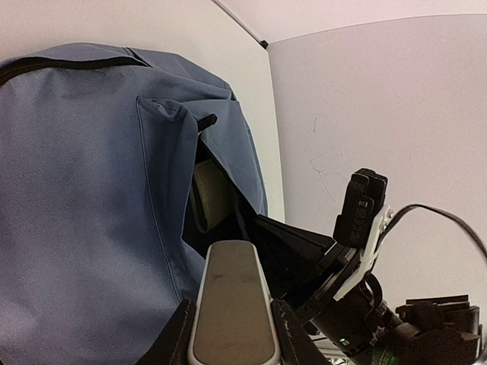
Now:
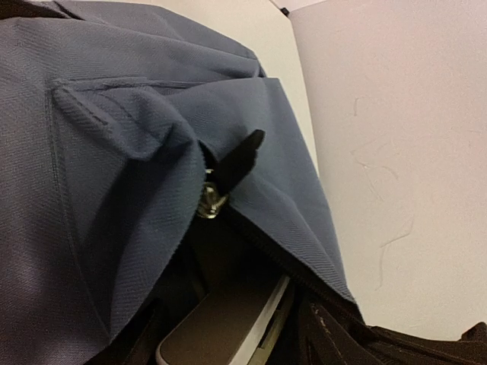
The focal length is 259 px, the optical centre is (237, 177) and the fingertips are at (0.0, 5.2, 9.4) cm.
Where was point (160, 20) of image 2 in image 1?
[179, 65]
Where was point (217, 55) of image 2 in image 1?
[206, 87]
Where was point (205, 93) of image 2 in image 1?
[197, 103]
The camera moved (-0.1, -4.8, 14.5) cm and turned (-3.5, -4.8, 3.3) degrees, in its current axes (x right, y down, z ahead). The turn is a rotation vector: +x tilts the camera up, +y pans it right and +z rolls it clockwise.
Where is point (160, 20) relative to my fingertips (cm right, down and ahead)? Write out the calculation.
Same point in image 1: (179, 65)
Lens distortion: too large to triangulate
Depth by eye ~ 14.8 cm
Right of the camera ~ -5.2 cm
Down from the camera ~ -10.6 cm
From the fingertips = (right, down, depth) - fingertips = (-5.2, -10.6, 14.8) - (0.0, 5.2, 9.4) = (-5.2, -15.8, 5.4) cm
Would the fingertips close on that exact spot? no
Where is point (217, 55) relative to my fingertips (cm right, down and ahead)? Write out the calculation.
Same point in image 1: (206, 87)
Lens distortion: too large to triangulate
Depth by eye ~ 16.0 cm
Right of the camera ~ -1.3 cm
Down from the camera ~ -8.2 cm
From the fingertips = (right, down, depth) - fingertips = (-1.3, -8.2, 16.0) - (0.0, 5.2, 9.4) = (-1.3, -13.4, 6.6) cm
Would the fingertips close on that exact spot? no
